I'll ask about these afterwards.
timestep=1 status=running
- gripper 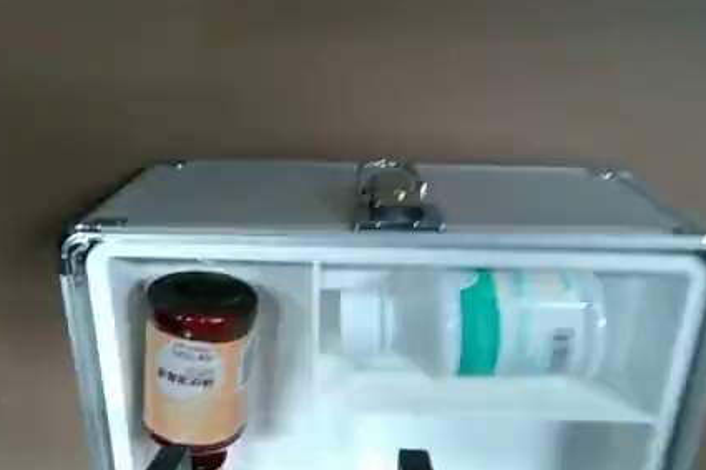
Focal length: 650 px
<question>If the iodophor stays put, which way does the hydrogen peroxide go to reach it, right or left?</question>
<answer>Left.</answer>
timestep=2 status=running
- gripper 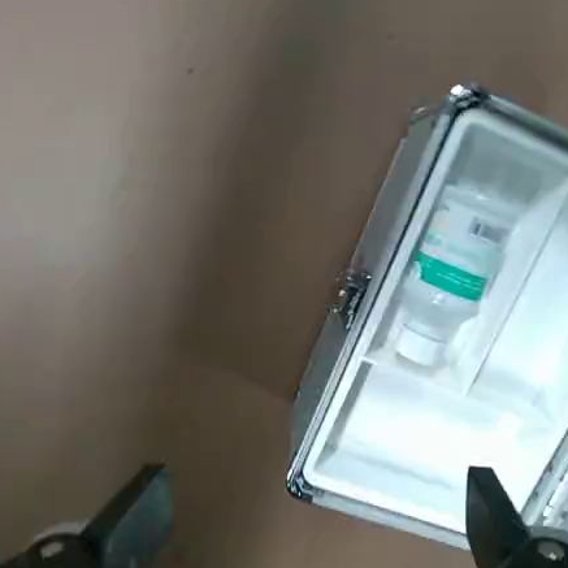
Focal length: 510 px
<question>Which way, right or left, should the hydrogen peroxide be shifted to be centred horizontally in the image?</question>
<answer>Left.</answer>
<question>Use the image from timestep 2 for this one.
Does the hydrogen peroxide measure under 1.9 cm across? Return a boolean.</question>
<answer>False</answer>
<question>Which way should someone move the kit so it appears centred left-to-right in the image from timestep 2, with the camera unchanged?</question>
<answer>Left.</answer>
